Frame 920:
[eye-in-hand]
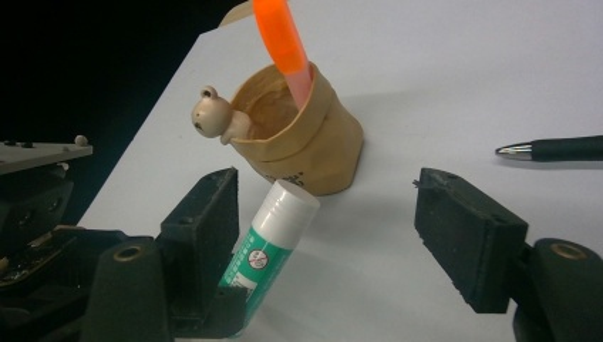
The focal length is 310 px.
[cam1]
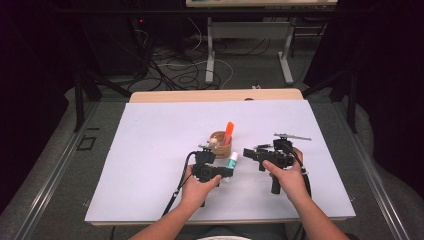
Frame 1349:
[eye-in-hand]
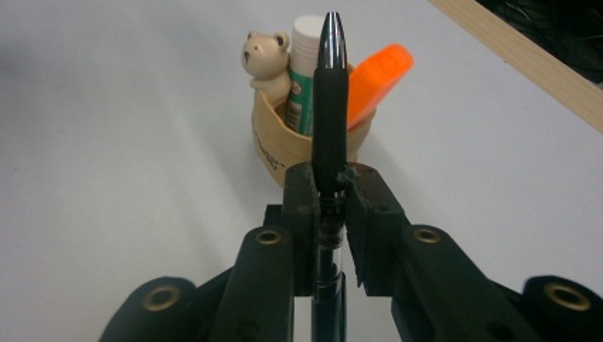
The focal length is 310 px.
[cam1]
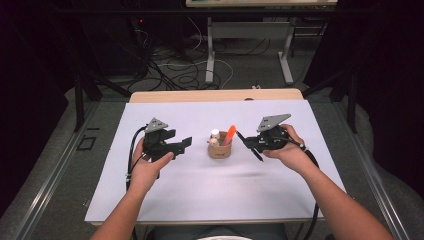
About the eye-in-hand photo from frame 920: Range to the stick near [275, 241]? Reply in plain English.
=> The camera is 14.5 cm from the stick near [275, 241].
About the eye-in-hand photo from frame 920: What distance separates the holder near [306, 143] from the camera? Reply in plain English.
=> Its depth is about 18.1 cm.
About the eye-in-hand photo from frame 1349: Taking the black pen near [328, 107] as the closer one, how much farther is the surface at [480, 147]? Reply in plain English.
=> 18.6 cm, approximately.
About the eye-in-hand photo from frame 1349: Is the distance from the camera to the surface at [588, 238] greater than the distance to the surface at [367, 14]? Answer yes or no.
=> No
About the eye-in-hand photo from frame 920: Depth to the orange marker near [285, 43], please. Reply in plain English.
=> Estimated at 15.7 cm.
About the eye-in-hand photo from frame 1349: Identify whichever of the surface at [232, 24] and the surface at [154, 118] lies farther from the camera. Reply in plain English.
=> That's the surface at [232, 24].
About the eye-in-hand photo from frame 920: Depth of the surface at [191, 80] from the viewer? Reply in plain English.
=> Approximately 50.0 cm.
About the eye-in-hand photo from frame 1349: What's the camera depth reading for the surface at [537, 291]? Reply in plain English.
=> 5.5 cm from the camera.
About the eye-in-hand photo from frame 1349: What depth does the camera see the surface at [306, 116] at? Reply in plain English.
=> It's about 20.5 cm away.
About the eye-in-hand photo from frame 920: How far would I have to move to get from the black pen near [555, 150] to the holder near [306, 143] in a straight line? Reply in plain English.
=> Estimated: 12.6 cm.
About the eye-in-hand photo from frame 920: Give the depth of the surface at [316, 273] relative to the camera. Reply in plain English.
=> That's 20.4 cm.
